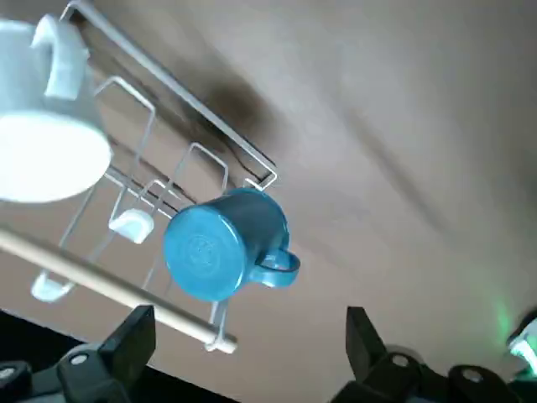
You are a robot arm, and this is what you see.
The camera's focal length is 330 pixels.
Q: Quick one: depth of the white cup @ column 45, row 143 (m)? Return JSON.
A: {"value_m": 0.153}
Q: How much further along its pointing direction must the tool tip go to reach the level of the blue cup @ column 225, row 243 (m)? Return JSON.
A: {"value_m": 0.046}
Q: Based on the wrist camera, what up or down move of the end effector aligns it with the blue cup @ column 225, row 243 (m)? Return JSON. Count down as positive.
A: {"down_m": -0.022}
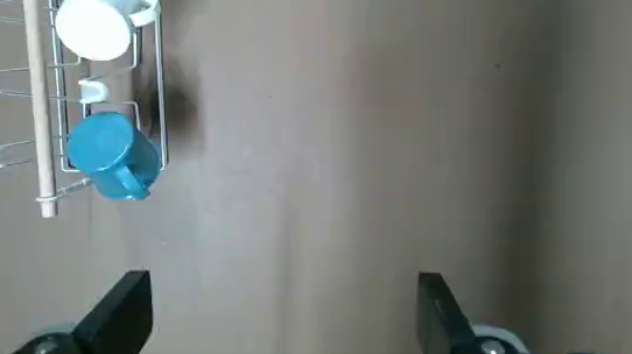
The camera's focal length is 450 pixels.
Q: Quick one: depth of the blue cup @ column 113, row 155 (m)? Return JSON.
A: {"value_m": 0.424}
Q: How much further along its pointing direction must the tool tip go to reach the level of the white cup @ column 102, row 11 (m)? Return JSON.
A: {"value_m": 0.264}
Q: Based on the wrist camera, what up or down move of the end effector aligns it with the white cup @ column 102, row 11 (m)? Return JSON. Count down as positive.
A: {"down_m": -0.128}
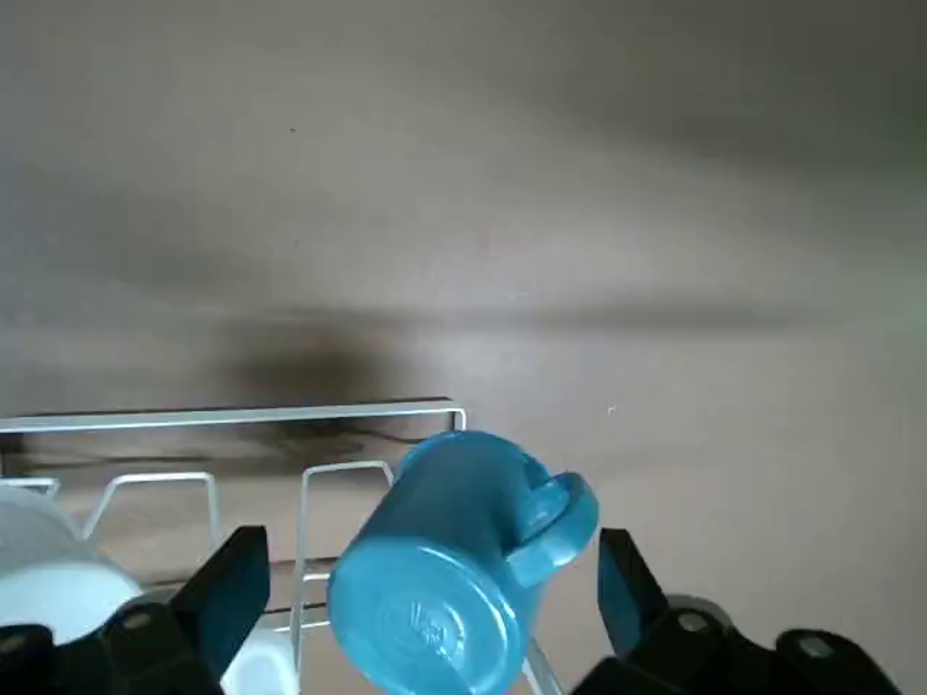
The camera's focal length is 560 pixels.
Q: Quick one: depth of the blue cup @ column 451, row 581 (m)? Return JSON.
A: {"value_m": 0.161}
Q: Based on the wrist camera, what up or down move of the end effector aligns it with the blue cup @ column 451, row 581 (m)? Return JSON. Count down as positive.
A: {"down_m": 0.015}
